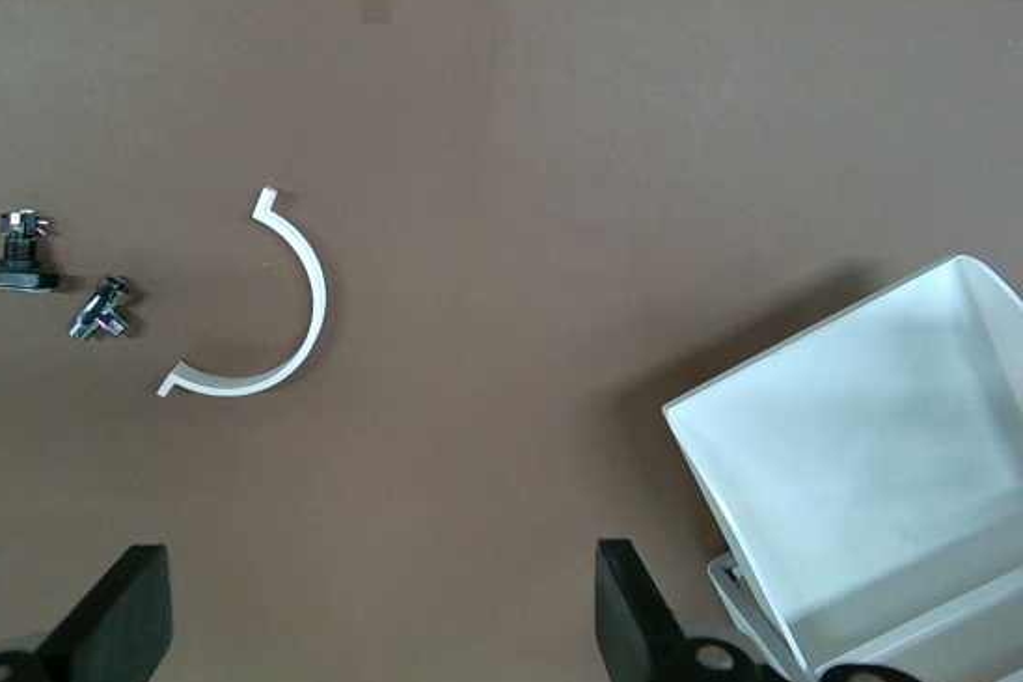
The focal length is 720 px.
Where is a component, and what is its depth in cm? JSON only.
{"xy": [19, 269], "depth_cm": 58.2}
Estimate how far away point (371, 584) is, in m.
0.66
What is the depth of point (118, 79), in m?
0.57
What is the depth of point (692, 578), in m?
0.66
